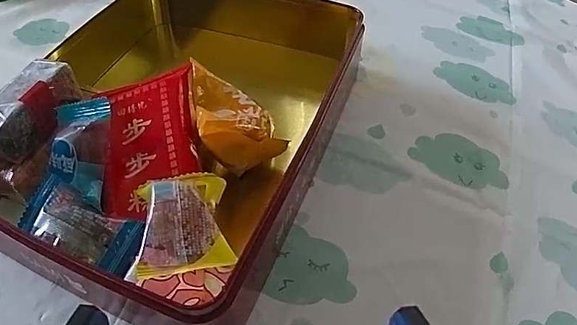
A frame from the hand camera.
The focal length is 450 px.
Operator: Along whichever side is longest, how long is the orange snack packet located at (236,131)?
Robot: 6.0 centimetres
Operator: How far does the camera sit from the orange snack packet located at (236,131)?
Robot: 22.2 centimetres
